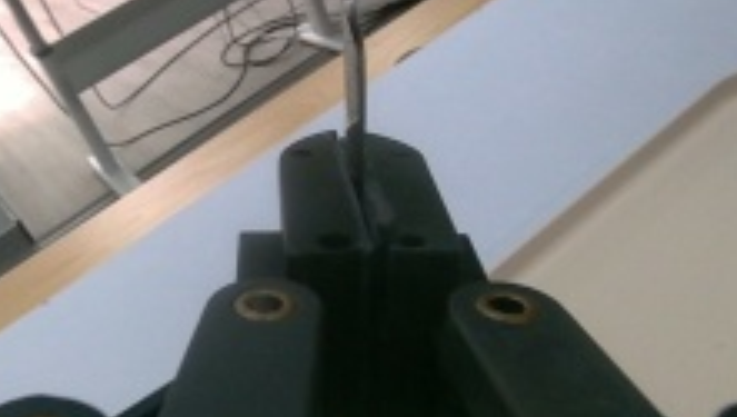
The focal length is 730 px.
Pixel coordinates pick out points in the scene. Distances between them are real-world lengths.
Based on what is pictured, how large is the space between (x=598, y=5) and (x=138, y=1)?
1576 millimetres

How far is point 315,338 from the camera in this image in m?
0.073

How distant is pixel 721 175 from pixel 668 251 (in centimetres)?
5.9

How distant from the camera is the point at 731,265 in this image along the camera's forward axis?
12.98 inches

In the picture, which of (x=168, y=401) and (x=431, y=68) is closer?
(x=168, y=401)

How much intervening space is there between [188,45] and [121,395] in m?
2.372

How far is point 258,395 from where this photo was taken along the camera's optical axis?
6.4cm

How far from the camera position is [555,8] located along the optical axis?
566 mm

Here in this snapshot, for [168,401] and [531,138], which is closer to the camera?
[168,401]

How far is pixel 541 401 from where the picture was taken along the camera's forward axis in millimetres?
65

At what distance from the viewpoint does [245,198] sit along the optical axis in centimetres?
47.9

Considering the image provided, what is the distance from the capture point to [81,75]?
5.936ft

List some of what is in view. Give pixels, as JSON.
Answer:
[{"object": "thin metal utensil", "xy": [351, 48]}]

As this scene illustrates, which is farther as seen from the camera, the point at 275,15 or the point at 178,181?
the point at 275,15

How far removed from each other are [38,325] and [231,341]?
41.5 centimetres

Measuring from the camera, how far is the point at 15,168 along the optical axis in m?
2.214

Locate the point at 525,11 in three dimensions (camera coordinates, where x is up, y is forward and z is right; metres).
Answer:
(0.151, 0.572, 0.119)

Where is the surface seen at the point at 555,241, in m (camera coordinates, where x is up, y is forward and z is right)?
(-0.016, 0.366, 0.090)
